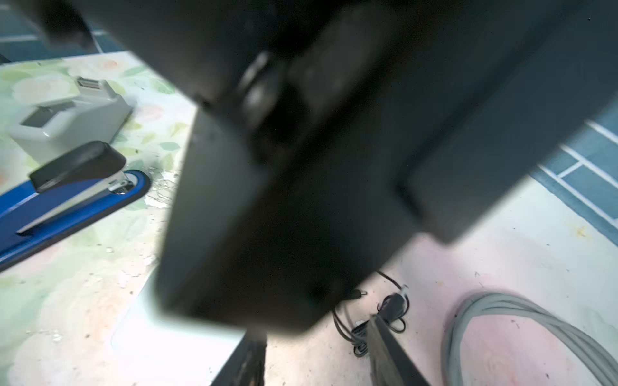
<question>Please tell me the depth of pixel (500, 297) as seen from the camera. Give it in mm. Reply in plain English.</question>
<answer>The camera is 240 millimetres from pixel (500, 297).</answer>
<question>I'd like to know how much farther pixel (530, 181) is than pixel (150, 249) from where the camera is. Give it in mm. Reply in plain English.</question>
<answer>Pixel (530, 181) is farther by 149 millimetres.</answer>
<question>From the camera's point of view, is pixel (268, 355) or pixel (472, 333) farther away? Reply in plain English.</question>
<answer>Pixel (472, 333) sits farther back.</answer>
<question>I'm wondering how far pixel (500, 297) is from pixel (150, 249). Give it in mm. Reply in plain English.</question>
<answer>The distance is about 381 millimetres.</answer>
<question>Looking at this photo, what's the depth of pixel (377, 367) in mm? Reply in plain English.</question>
<answer>78 millimetres, roughly.</answer>
<question>For this image, determine the depth of pixel (556, 285). Give it in mm. Reply in plain English.</question>
<answer>I'd estimate 275 millimetres.</answer>
